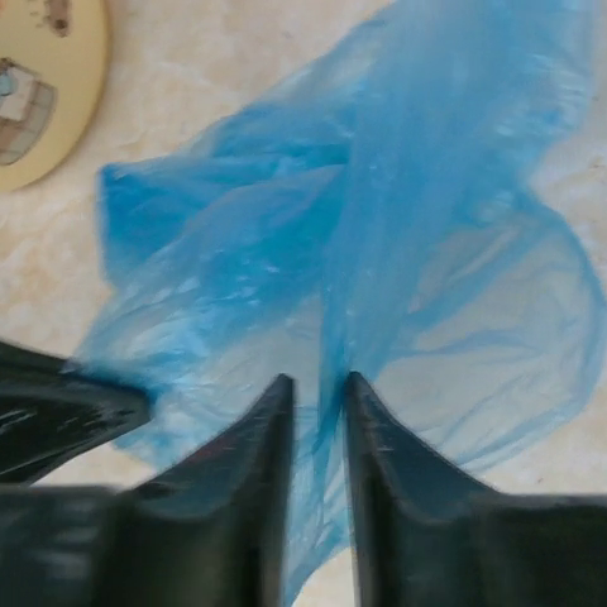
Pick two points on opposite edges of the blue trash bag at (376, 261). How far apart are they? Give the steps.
Real span ≈ 25.0 cm
Opposite edges: (277, 87), (493, 463)
Apparent span = √((493 − 277)² + (463 − 87)²) = 434 px
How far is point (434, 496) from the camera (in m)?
0.072
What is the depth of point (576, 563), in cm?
3.1
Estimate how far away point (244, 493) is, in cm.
7.2
